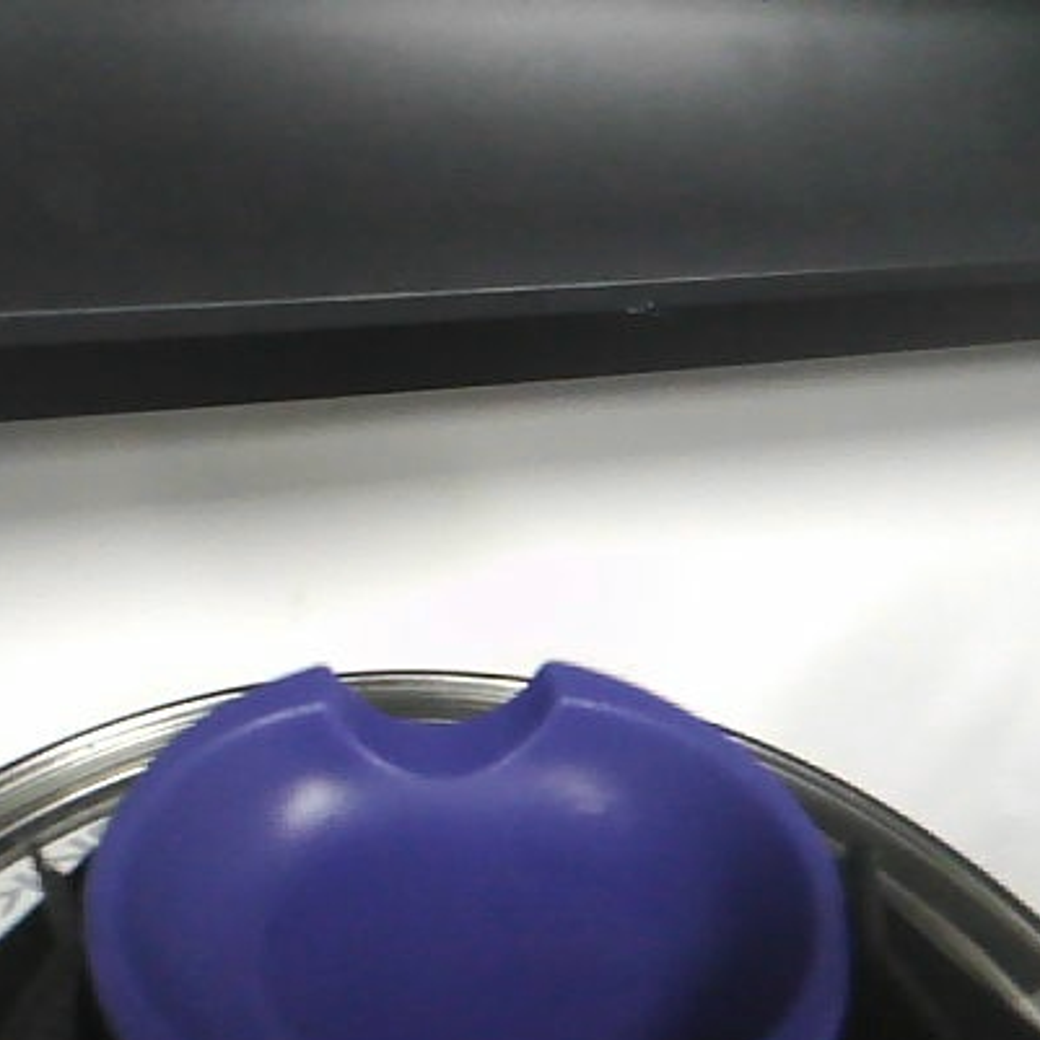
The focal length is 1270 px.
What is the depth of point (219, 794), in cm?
11.5
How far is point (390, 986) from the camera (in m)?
0.11
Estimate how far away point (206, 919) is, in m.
0.11
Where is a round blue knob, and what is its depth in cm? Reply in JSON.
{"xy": [499, 973], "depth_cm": 11.1}
